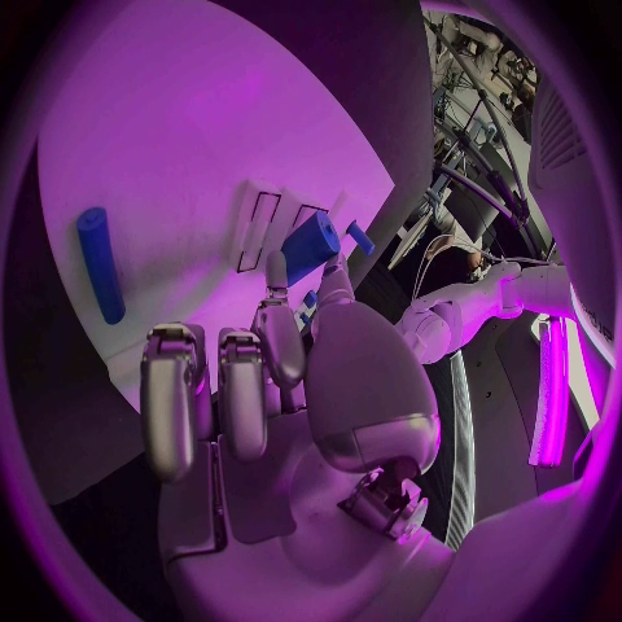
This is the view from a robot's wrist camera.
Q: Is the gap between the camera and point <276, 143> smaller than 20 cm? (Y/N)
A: Y
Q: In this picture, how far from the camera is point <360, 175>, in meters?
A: I'd say 0.176 m.
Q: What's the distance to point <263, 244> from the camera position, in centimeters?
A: Looks like 12.9 cm.
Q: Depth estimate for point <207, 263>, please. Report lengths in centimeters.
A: Looks like 11.5 cm.
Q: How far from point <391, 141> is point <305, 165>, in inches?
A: My estimate is 5.9 in.
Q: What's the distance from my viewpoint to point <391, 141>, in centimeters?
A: Maybe 16.9 cm.
